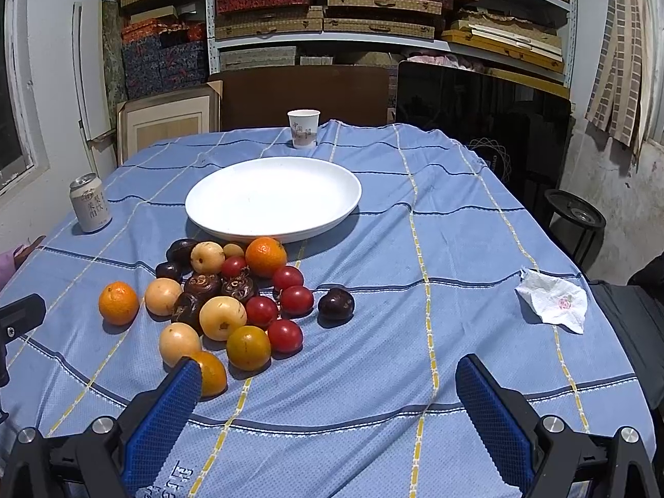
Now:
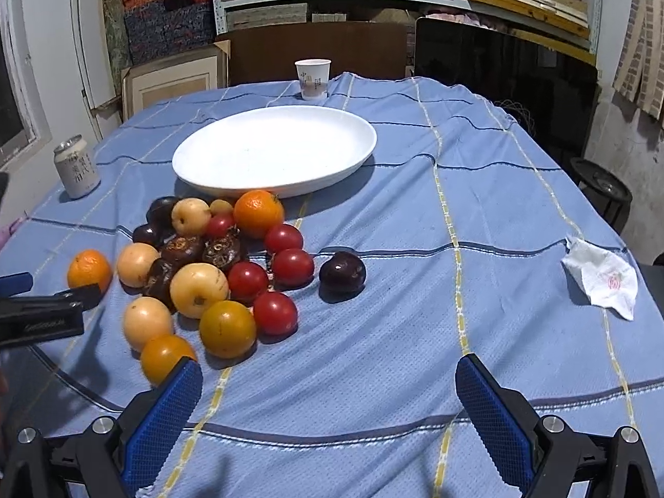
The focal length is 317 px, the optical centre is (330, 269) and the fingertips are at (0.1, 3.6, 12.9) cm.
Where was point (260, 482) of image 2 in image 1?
[280, 460]
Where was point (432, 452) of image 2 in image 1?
[410, 434]
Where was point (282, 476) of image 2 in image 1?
[297, 454]
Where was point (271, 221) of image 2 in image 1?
[277, 264]
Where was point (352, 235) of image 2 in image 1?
[342, 274]
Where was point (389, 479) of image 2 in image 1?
[378, 454]
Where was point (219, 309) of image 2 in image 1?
[242, 332]
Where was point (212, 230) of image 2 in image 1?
[227, 269]
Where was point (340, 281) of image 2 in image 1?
[335, 311]
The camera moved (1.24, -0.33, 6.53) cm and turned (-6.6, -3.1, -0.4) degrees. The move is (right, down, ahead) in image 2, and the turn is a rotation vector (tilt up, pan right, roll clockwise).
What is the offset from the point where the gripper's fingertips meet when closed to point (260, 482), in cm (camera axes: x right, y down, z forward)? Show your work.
Match in image 1: (280, 460)
Lens distortion: too large to triangulate
Estimated depth ≈ 13.5 cm
Right of the camera ≈ -3.7 cm
Down from the camera ≈ 11.1 cm
Offset = (right, down, depth) − fingertips = (-3.7, 11.1, 13.5) − (0.1, 3.6, 12.9) = (-3.8, 7.5, 0.6) cm
Between the fingers? no
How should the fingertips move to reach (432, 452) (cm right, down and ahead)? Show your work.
Match in image 1: (410, 434)
Lens distortion: large, but it has little effect on this depth
Corrected for the turn = (410, 434) rotated by (6.6, 3.1, 0.4) degrees = (423, 393)
Disparity in y = 393 − 452 = -59 px
Pixels from centre = 393 − 269 = 124 px
Depth = (focal length × move down − pixels from centre × move ahead) ÷ disparity = (317 × (-0.33) − 124 × 6.53) ÷ (-59) = (-104.61 − 809.72) ÷ (-59) = -914.33 ÷ (-59) = 15.5 cm
Right of the camera ≈ 5.9 cm
Down from the camera ≈ 10.6 cm
Offset = (right, down, depth) − fingertips = (5.9, 10.6, 15.5) − (0.1, 3.6, 12.9) = (5.8, 7.0, 2.6) cm
Between the fingers? no
